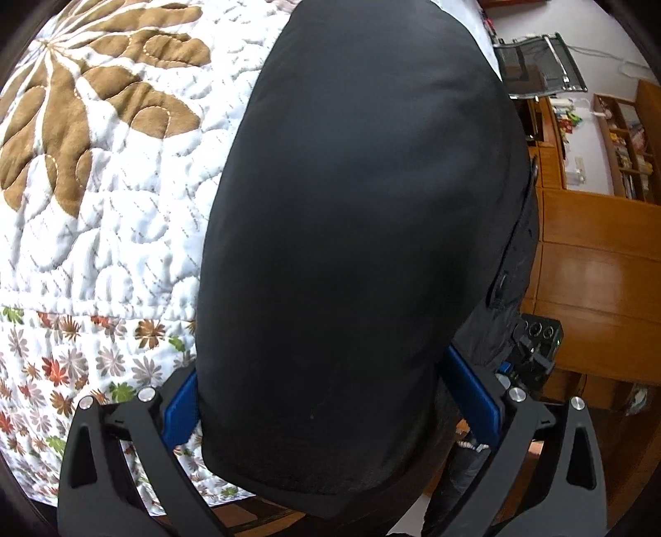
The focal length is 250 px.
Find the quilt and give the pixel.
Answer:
(115, 231)

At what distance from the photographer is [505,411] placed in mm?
64

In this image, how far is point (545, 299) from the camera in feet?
3.930

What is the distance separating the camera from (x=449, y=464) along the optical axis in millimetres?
269

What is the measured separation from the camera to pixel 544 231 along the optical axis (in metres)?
1.216

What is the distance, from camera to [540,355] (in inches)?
10.08

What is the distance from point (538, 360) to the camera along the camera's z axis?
0.255m

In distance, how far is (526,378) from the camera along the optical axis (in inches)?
10.35
